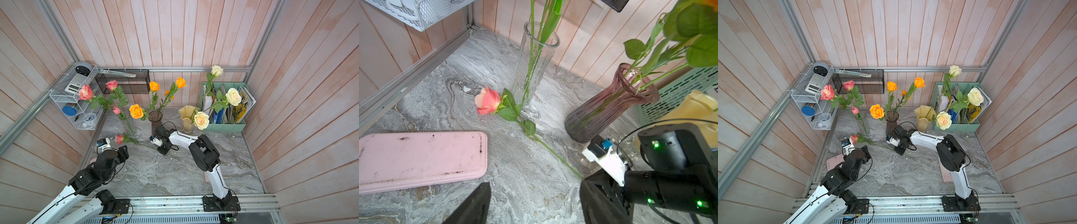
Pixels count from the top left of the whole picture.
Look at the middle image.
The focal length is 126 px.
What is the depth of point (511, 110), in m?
0.330
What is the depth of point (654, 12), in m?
0.416
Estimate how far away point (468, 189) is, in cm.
24.8
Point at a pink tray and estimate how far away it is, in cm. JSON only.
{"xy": [417, 160], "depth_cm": 22.1}
